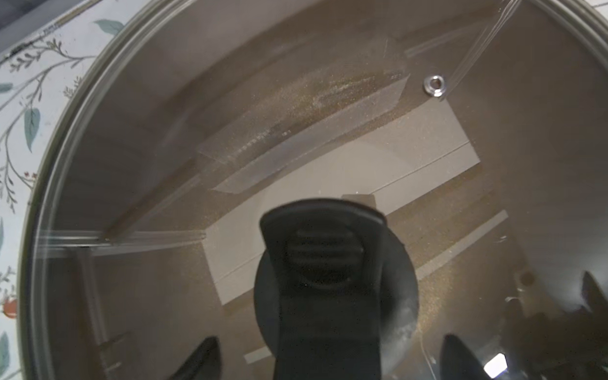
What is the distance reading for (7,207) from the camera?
285 mm

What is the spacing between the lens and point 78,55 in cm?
27.7

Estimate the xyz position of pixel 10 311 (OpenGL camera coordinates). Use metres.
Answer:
(-0.228, -0.087, -0.282)

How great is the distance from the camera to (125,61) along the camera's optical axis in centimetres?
15.2

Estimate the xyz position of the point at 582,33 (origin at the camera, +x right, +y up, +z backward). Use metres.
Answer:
(0.112, 0.059, -0.119)

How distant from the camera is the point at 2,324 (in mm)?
283

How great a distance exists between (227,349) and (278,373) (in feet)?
0.518

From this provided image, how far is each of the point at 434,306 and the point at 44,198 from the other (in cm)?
22.2

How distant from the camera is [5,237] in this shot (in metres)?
0.284

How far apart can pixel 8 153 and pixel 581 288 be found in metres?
0.403

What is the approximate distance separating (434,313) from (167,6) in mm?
225

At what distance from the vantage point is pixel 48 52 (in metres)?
0.282

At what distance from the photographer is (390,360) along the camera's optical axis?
0.332 feet

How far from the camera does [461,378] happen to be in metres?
0.076

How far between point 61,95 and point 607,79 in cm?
35.8

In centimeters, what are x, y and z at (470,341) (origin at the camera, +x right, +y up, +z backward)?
(10.9, -9.2, -21.2)

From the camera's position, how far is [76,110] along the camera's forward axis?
5.95 inches
